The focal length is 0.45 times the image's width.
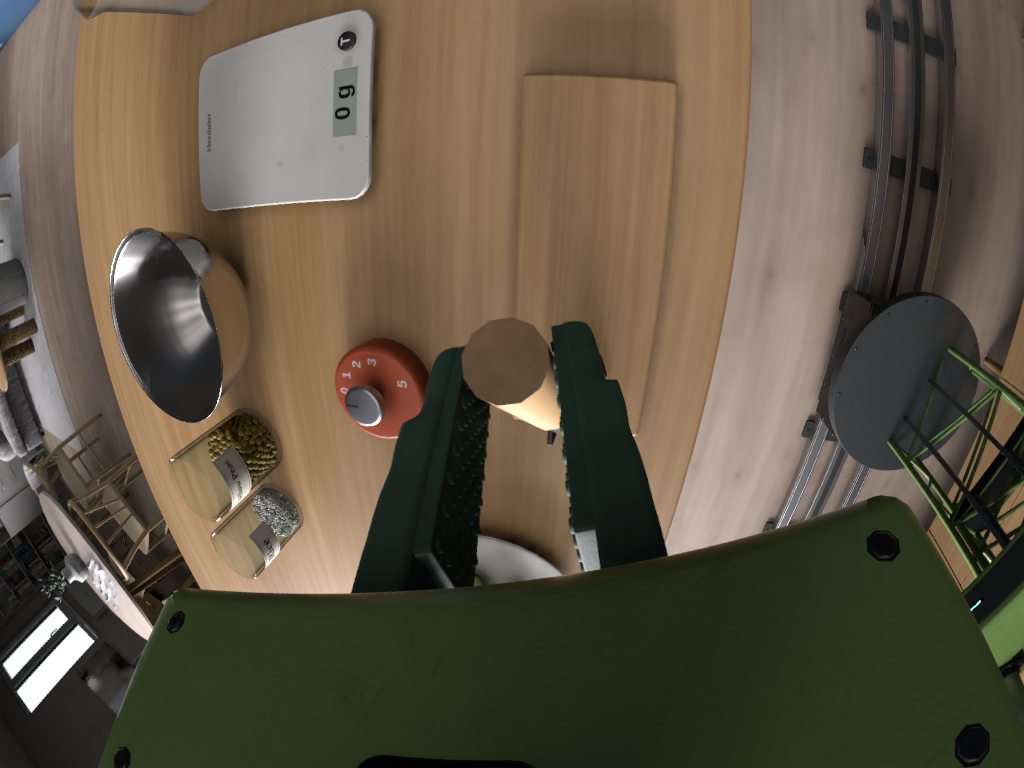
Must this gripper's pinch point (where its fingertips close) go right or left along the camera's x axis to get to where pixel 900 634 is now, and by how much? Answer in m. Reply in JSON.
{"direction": "right", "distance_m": 0.034}

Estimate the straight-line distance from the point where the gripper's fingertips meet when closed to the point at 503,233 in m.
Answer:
0.229

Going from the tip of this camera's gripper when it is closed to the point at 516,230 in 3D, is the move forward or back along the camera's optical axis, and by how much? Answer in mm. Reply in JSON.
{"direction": "forward", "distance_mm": 199}

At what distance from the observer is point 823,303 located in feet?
3.530

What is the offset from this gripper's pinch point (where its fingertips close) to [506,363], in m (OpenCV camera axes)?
(-0.004, 0.008, -0.035)

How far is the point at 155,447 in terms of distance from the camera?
629 mm

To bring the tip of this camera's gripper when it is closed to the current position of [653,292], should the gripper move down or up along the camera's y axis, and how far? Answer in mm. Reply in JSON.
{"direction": "up", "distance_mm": 54}

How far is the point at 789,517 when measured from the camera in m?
1.331

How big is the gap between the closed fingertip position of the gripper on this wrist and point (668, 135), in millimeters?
227

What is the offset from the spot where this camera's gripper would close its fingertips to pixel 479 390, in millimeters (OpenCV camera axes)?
(-10, 15, -35)

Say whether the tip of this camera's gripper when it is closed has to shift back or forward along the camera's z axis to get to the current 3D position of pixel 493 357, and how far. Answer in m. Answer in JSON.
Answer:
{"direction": "back", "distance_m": 0.034}

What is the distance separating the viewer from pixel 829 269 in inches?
40.70

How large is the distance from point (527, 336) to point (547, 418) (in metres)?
0.051

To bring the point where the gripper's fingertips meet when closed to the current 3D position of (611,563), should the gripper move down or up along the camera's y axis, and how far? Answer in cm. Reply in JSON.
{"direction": "down", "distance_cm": 3.8}

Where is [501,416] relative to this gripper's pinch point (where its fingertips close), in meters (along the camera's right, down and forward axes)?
(-0.012, 0.043, 0.273)

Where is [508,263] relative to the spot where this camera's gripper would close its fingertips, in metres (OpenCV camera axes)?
(-0.005, -0.083, 0.212)

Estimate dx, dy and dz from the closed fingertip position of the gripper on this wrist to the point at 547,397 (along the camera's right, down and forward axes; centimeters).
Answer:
(0.7, 1.7, -2.2)

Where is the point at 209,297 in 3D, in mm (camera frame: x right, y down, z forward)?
(-261, -75, 334)

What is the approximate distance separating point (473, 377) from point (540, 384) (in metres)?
0.016
